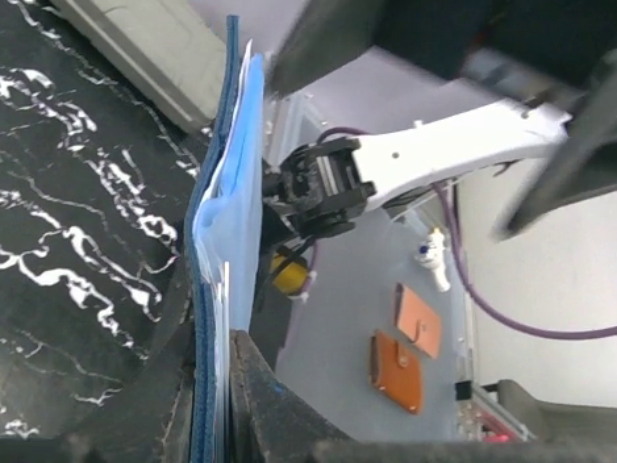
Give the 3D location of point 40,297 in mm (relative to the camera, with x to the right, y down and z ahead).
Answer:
(-204, 50, 407)

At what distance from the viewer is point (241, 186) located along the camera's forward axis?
132 mm

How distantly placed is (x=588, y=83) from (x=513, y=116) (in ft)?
1.121

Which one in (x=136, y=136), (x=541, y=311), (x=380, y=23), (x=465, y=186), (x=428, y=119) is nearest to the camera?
(x=380, y=23)

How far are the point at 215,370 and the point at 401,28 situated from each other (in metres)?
0.189

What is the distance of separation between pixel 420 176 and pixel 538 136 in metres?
0.110

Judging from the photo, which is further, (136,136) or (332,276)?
(332,276)

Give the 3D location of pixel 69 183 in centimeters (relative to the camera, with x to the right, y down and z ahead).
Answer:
(-20.5, -4.2, 46.7)

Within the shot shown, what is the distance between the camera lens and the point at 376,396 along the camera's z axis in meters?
0.726

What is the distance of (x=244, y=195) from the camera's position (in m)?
0.136

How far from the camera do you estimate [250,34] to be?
0.785m

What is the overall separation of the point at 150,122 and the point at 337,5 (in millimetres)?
416

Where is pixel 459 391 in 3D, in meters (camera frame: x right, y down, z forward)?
(0.230, 0.248, 0.906)

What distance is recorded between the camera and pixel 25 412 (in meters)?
0.367

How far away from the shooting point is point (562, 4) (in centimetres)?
22.5

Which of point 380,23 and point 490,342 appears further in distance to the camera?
point 490,342

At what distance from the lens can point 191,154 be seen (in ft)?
2.003

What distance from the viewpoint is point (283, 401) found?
0.091 meters

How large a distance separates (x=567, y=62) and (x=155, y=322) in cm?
37.4

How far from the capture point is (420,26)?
241mm

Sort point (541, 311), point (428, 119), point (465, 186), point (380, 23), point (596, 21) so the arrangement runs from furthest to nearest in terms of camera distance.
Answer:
point (465, 186) > point (541, 311) > point (428, 119) > point (380, 23) > point (596, 21)

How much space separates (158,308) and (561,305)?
97.92 inches

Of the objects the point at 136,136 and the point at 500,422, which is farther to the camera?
the point at 500,422
